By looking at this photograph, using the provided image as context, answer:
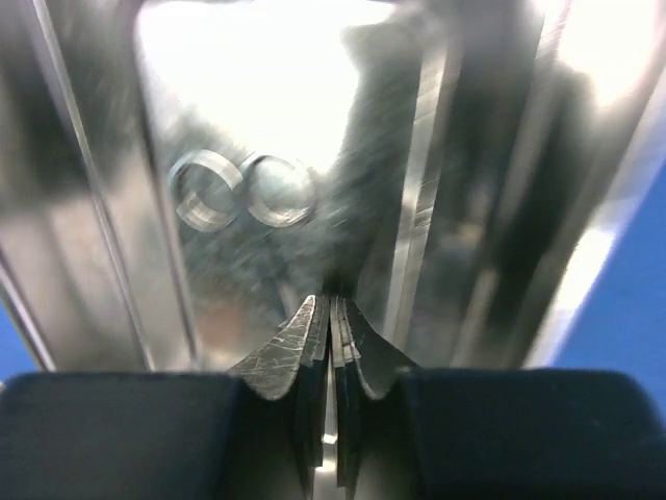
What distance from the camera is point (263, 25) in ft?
0.351

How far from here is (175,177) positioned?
13.8 cm

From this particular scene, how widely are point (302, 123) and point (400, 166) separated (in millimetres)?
31

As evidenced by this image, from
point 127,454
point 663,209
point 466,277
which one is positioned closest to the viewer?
point 127,454

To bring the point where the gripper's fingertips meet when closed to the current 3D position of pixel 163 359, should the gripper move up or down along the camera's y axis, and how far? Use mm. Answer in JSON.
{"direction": "down", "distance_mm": 33}

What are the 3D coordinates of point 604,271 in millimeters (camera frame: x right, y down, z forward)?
(84, 7, 124)

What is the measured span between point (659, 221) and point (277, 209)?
4.40 inches

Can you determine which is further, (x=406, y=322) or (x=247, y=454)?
(x=406, y=322)

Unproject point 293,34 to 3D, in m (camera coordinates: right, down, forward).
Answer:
(-0.010, -0.056, 0.107)

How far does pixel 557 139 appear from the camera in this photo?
0.110 meters

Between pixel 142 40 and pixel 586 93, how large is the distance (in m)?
0.122

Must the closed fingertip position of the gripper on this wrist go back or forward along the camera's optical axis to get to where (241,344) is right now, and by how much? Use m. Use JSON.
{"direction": "forward", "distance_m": 0.027}

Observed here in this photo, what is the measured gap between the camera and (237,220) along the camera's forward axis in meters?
0.141

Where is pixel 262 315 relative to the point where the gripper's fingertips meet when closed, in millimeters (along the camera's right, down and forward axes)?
(-24, 8, 13)

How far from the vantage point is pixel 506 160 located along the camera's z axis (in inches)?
4.56

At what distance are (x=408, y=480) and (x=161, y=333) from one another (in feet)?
0.553

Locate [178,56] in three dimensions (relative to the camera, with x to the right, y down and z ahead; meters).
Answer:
(-0.044, -0.055, 0.116)

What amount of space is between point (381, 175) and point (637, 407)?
9.9 centimetres

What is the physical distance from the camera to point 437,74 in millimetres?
109

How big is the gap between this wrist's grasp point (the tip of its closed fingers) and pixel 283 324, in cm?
2.4

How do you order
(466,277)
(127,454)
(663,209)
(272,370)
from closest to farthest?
(127,454) → (272,370) → (663,209) → (466,277)

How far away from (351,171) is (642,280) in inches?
3.74

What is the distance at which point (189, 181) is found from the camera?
0.138 meters

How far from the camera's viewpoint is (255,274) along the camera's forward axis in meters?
0.151

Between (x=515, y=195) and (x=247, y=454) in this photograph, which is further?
(x=515, y=195)

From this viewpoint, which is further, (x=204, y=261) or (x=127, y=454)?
(x=204, y=261)

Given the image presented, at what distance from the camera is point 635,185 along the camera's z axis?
0.362 ft
